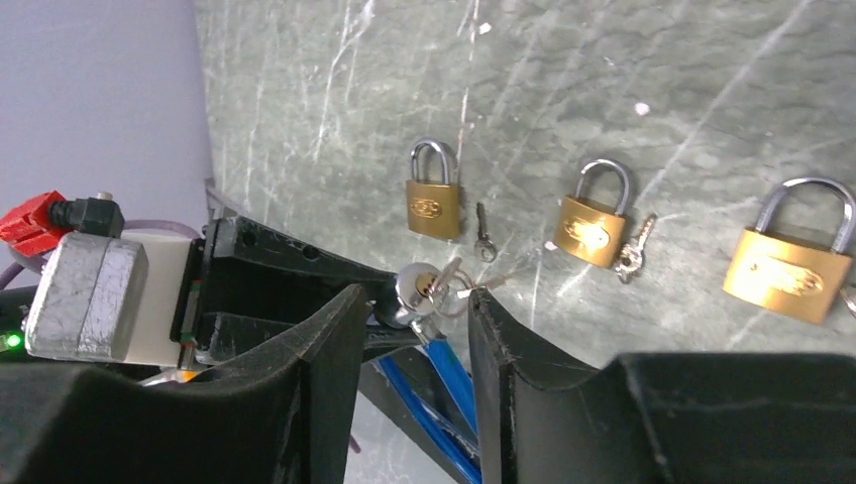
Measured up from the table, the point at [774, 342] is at 0 millimeters.
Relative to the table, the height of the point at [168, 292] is 194 millimeters.
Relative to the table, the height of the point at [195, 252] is 177 millimeters.
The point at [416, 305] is 116 millimeters above the table.
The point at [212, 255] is 174 millimeters above the table.
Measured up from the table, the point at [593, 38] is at 0 millimeters.
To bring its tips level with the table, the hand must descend 143 millimeters.
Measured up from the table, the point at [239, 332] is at 175 millimeters.
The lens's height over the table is 235 millimeters.
